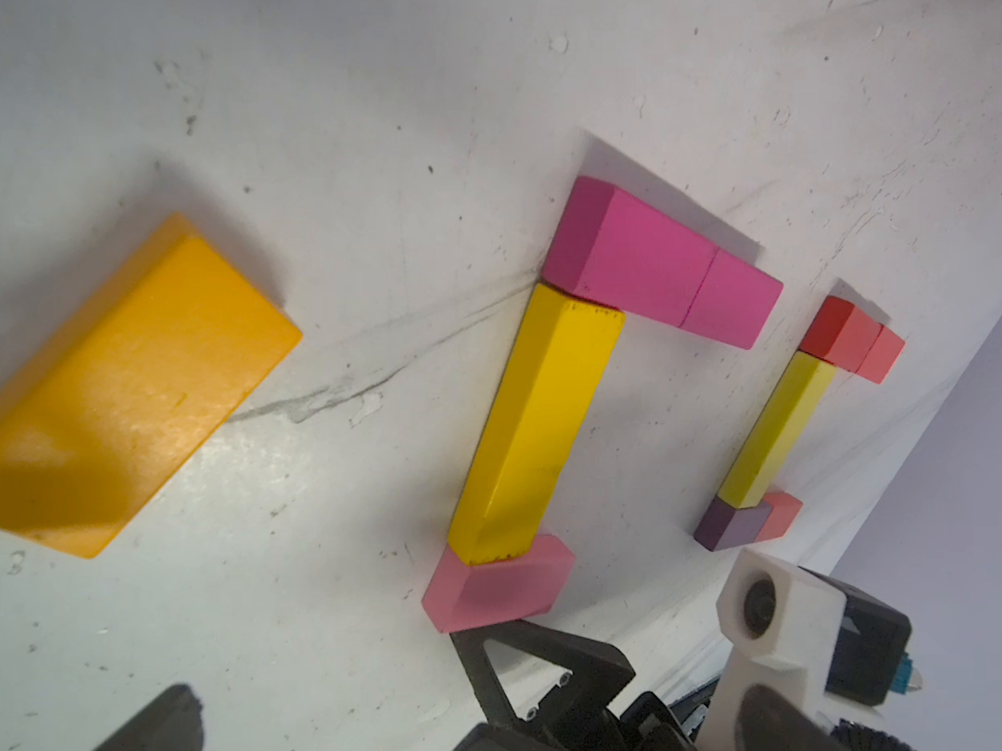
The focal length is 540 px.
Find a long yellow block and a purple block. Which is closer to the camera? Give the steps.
Long yellow block: pixel (538, 427), depth ≈ 17.0 cm
Purple block: pixel (729, 529), depth ≈ 31.6 cm
Depths: 17.0 < 31.6
Answer: long yellow block
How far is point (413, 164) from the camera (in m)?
0.121
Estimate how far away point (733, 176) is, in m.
0.189
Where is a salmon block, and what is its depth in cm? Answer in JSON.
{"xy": [783, 510], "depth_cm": 36.1}
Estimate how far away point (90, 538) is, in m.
0.104
